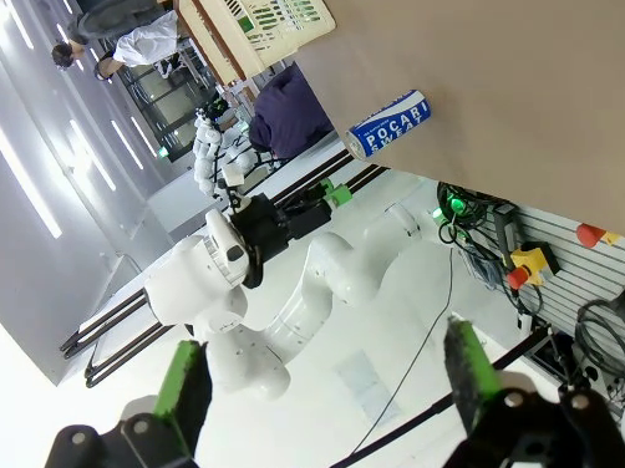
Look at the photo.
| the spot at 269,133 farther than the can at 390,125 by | 1734 millimetres |
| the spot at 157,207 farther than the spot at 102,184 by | 1669 millimetres |
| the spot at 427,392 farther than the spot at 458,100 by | 793 millimetres |
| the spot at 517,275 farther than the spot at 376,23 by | 221 millimetres |
